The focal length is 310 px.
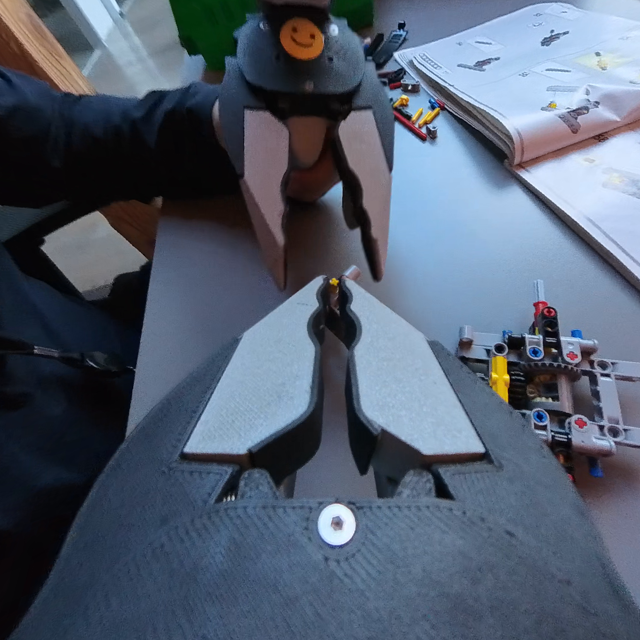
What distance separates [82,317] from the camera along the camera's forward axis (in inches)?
13.54

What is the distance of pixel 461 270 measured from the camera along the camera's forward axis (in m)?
0.22

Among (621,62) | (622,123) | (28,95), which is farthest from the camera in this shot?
(28,95)

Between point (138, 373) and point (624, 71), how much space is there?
18.32 inches

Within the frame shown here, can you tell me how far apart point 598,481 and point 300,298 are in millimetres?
166

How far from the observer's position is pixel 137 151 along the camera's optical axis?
1.025ft

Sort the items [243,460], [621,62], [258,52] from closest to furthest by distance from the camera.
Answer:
[243,460], [258,52], [621,62]

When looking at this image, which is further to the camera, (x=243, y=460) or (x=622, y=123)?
(x=622, y=123)

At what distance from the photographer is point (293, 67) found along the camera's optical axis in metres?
0.17

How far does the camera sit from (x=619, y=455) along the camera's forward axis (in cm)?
14.7

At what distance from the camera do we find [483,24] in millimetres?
376

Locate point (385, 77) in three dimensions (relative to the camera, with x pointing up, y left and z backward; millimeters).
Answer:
(296, -80, -367)

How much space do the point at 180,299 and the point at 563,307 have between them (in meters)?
0.28

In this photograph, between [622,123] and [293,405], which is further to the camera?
[622,123]

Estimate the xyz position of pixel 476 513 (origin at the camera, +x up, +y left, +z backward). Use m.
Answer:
(-0.032, -0.026, -0.051)

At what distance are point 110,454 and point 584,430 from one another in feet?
1.15

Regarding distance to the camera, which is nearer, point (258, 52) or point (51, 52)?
point (258, 52)

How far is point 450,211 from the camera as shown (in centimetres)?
24.6

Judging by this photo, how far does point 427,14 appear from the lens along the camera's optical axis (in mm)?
431

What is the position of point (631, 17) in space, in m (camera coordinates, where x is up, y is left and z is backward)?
(0.330, -0.340, -0.313)

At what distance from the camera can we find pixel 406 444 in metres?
0.07

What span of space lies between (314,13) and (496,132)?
0.562 feet

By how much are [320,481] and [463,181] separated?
0.26 m
